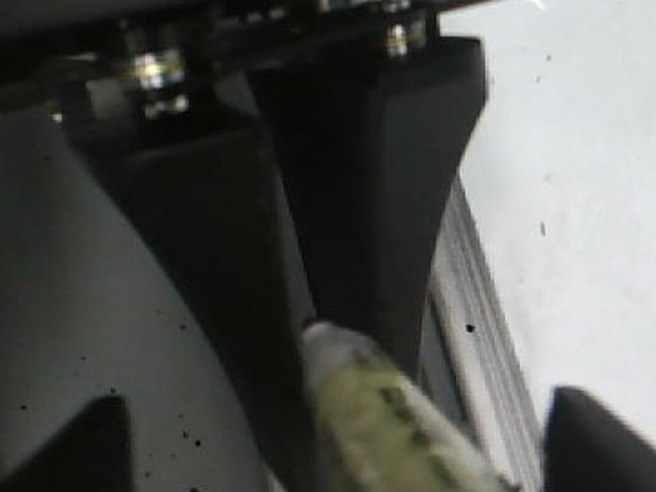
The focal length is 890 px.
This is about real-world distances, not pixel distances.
the point at (x=346, y=423) / the point at (x=467, y=434) distance ... 17.5 cm
Euclidean the point at (x=384, y=398)–the point at (x=433, y=334) ... 17.0 cm
depth at the point at (x=382, y=413) ... 12.4 cm
camera depth of the point at (x=433, y=334) ... 29.5 cm
farther item, the point at (x=591, y=146) vs the point at (x=384, y=398) ... the point at (x=591, y=146)
more distant of the point at (x=538, y=193) / the point at (x=346, y=423) ... the point at (x=538, y=193)
the point at (x=467, y=434) camera distance ... 28.2 cm
